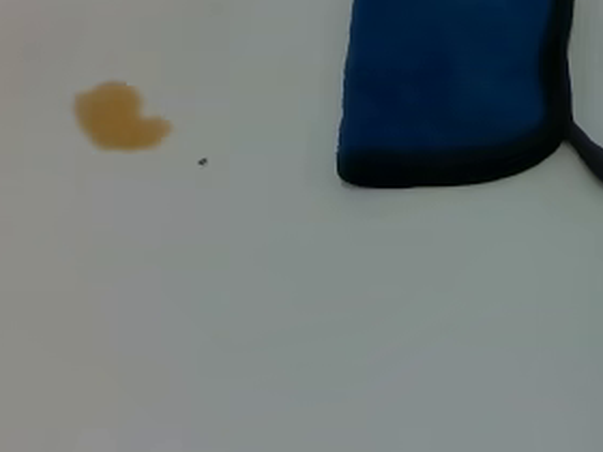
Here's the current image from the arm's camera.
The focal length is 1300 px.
Q1. In the real world, how wide is the stain seen at (119, 118)? Reply in plain English.
A1. Approximately 1.3 inches.

Q2. What's the depth of the rag seen at (458, 69) in this frame? Reply in plain English.
A2. 23.7 inches or so.

Q3. how far away is the rag seen at (458, 69) from the stain seen at (119, 118)
Reply in plain English.
A3. Looks like 6.4 inches.

Q4. Report the depth value at the stain seen at (119, 118). Reply in plain English.
A4. It's roughly 24.3 inches from the lens.

